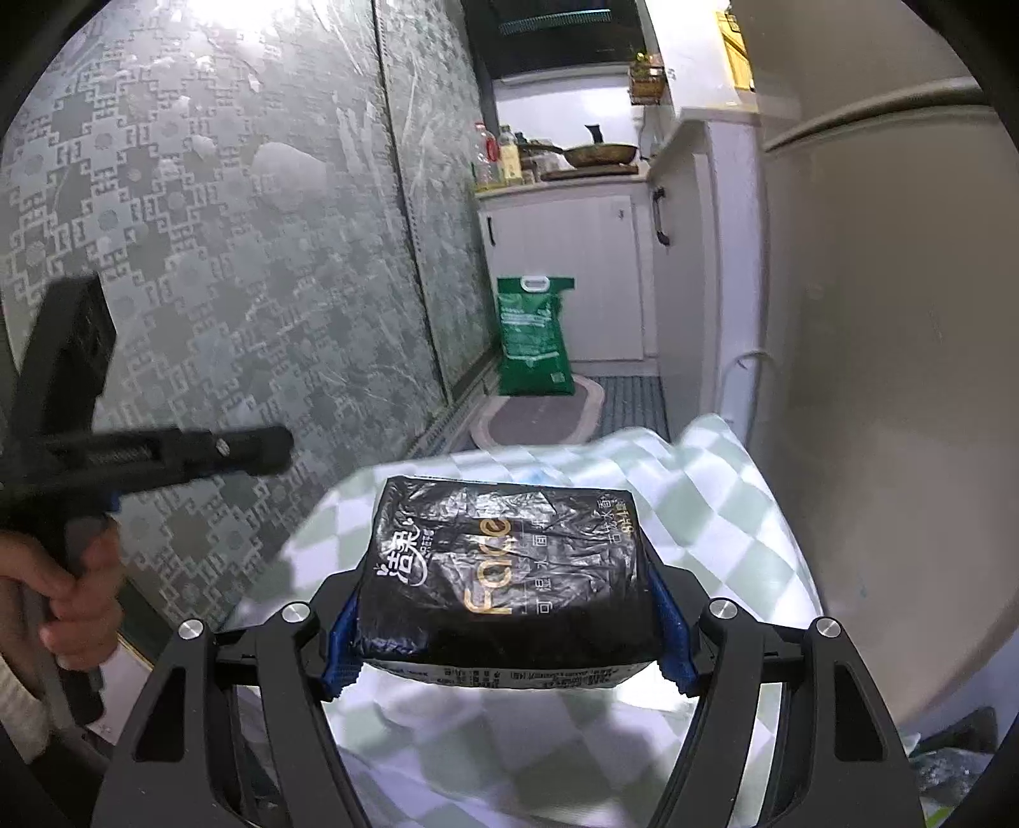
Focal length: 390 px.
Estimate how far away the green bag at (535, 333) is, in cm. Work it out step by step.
Real span ~ 41.6 cm
Edge pixels: (535, 276), (537, 394)
Apparent span = sqrt((537 - 535)**2 + (394 - 276)**2) = 118 px
Depth = focal length * real span / apparent span = 390 * 41.6 / 118 = 137.5 cm
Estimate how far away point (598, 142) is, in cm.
122.7
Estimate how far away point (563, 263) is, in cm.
124.0
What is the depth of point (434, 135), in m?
0.973
